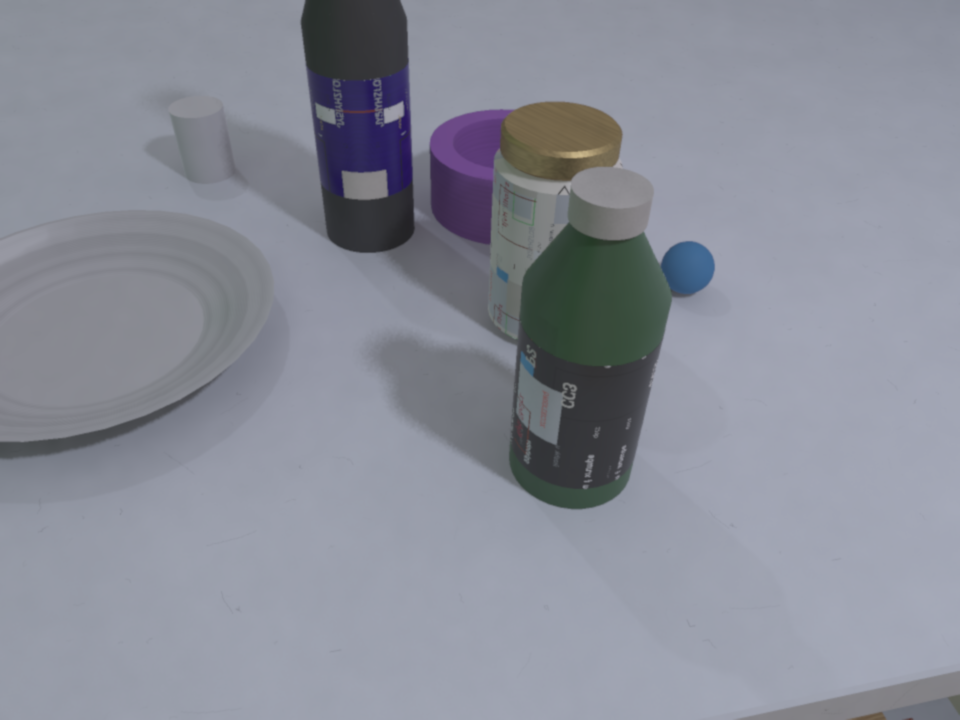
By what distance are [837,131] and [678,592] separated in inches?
19.60

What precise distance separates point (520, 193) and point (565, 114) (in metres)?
0.051

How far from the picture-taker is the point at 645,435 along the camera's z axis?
395mm

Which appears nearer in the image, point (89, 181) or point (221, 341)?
point (221, 341)

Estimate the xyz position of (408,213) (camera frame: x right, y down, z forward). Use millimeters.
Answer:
(-47, -96, 510)

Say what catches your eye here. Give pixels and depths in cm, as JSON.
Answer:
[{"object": "bottle", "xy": [588, 345], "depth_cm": 29.3}, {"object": "plate", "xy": [120, 317], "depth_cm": 44.8}]

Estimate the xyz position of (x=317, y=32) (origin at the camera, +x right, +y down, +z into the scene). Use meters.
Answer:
(-0.088, -0.177, 0.421)

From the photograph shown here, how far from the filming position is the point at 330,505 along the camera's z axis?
357mm

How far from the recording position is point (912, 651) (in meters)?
0.311

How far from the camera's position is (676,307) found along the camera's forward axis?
1.557 ft

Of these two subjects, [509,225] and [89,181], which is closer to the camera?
[509,225]

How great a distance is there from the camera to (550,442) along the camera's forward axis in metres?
0.334

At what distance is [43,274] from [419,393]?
0.812 feet

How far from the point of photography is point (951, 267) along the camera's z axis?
0.514m

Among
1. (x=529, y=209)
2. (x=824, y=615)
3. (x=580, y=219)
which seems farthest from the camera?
(x=529, y=209)

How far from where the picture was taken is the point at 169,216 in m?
0.494

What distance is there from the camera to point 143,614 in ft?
1.031

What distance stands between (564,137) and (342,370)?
0.170 m
